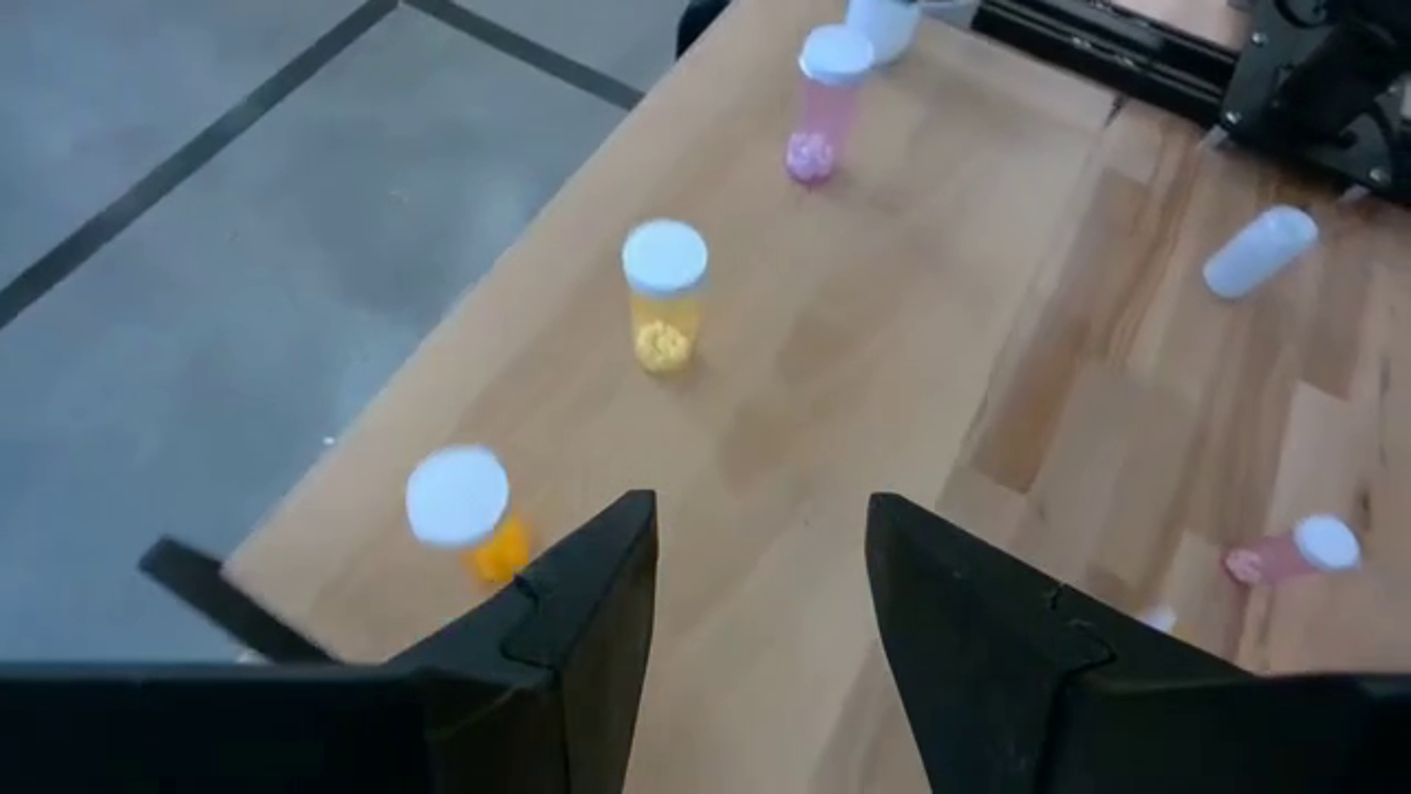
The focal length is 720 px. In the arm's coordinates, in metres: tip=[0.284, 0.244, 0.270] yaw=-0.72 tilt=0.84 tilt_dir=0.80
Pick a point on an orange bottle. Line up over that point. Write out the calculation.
Orange bottle: at (466, 512)
Spot straight below the gripper: (723, 659)
Error right in the image ≈ -0.070 m
Error up in the image ≈ 0.027 m
Image right, in the arm's axes = (cos(yaw), sin(yaw)) = (cos(-0.72), sin(-0.72)) = (0.752, -0.659)
Image up, in the arm's axes = (-sin(yaw), cos(yaw)) = (0.659, 0.752)
Move = error right × image right + error up × image up = -0.070 × (0.752, -0.659) + 0.027 × (0.659, 0.752) = (-0.035, 0.066) m
Target = tip + move = (0.284, 0.244) + (-0.035, 0.066) = (0.249, 0.310) m
Length of the move = √((-0.035)² + 0.066²) = 0.075 m
Lined up before moving (within 0.02 m)? 0.075 ≥ 0.02, so no
